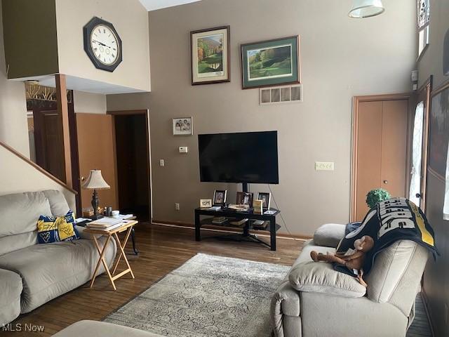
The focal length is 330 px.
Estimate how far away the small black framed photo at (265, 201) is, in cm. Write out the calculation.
Edges: (264, 192), (264, 208)
True size ≈ 24.0 cm
Size in the image = 208 − 192 = 16 px
Depth = focal length × true size ÷ size in the image = 330 × 24.0 ÷ 16 = 495.0 cm
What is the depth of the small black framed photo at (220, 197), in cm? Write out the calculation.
Edges: (220, 190), (220, 205)
True size ≈ 24.8 cm
Size in the image = 205 − 190 = 15 px
Depth = focal length × true size ÷ size in the image = 330 × 24.8 ÷ 15 = 545.6 cm
